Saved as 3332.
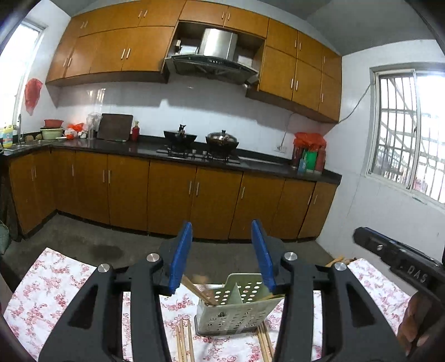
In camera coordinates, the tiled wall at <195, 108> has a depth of 1.73m.
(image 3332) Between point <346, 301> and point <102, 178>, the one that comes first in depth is point <346, 301>.
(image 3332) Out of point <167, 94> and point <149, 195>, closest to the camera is point <149, 195>.
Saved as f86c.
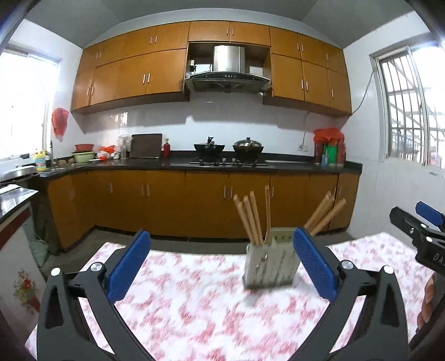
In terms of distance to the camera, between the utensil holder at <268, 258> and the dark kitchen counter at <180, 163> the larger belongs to the dark kitchen counter.
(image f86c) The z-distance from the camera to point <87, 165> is 1.46m.
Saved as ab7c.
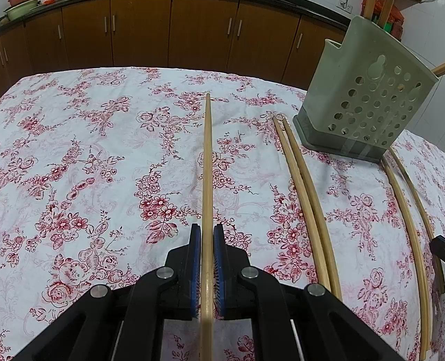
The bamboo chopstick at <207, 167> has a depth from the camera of 0.16m.
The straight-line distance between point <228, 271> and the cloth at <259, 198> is 0.09m.
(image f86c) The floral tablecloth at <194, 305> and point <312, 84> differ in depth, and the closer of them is the floral tablecloth at <194, 305>.
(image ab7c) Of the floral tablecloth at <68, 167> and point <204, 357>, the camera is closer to point <204, 357>.
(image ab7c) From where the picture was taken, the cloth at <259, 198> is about 0.16m away.
